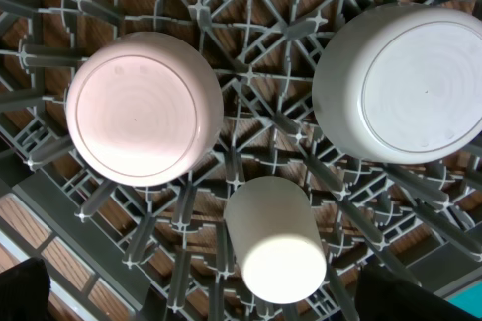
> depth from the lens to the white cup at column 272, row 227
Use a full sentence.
The white cup at column 272, row 227 sits 8.5 inches from the camera.
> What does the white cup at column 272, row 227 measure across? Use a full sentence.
The white cup at column 272, row 227 is approximately 2.4 inches in width.
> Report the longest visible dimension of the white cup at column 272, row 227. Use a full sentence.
Measured end to end, the white cup at column 272, row 227 is approximately 4.0 inches.
